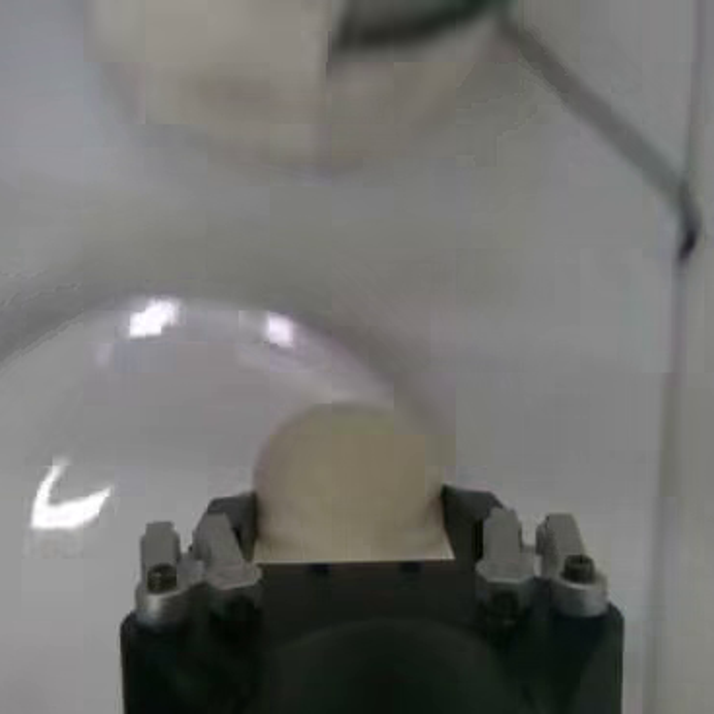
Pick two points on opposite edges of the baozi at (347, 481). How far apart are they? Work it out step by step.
Real span ~ 6.8 cm
Endpoints: (255, 483), (442, 480)
Span in pixels = sqrt((442 - 255)**2 + (483 - 480)**2) = 187 px
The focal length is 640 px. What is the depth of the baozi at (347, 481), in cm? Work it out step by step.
Depth = focal length * real span / span in pixels = 640 * 6.8 / 187 = 23.3 cm
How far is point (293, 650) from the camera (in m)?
0.13
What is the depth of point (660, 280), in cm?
44.5
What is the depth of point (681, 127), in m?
0.46
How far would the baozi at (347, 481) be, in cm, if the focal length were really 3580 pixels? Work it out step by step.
Depth = focal length * real span / span in pixels = 3580 * 6.8 / 187 = 130.2 cm
